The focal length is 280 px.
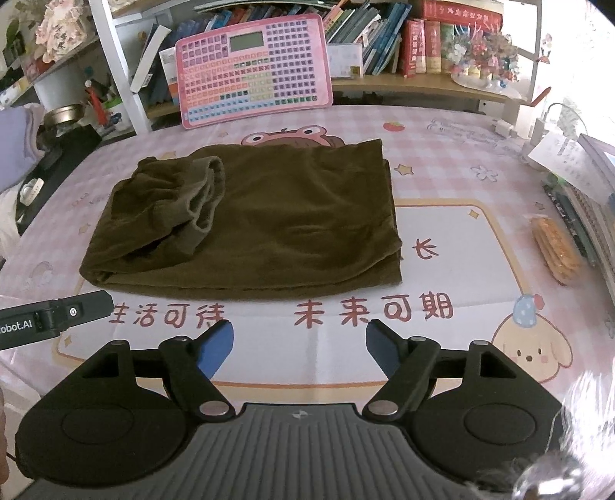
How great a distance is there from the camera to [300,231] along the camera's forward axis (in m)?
0.272

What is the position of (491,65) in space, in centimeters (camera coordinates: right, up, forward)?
(42.0, 41.1, 40.8)

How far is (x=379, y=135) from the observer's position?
1.355 ft

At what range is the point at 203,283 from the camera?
25.1cm

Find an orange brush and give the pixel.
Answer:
(554, 246)

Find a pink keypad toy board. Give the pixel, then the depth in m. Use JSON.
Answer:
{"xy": [250, 65], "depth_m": 0.475}

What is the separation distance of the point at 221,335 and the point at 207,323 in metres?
0.140

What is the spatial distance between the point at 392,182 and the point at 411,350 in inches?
11.18

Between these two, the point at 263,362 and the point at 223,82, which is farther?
the point at 223,82

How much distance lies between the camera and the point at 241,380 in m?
0.199

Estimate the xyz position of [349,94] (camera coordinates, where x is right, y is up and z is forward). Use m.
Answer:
(0.112, 0.342, 0.535)

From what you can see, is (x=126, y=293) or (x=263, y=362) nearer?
(x=263, y=362)

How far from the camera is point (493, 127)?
42.1cm

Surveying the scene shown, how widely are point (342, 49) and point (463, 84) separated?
11.18 inches

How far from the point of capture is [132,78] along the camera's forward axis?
1.595ft

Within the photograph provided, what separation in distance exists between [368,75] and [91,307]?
0.638 meters

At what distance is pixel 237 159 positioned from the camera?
0.362m

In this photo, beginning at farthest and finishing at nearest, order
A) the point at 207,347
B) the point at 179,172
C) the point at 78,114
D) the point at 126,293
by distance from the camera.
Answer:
the point at 78,114, the point at 179,172, the point at 126,293, the point at 207,347

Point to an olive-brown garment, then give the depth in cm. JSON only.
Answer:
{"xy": [269, 227], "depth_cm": 28.4}

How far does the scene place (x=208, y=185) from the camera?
0.299 metres
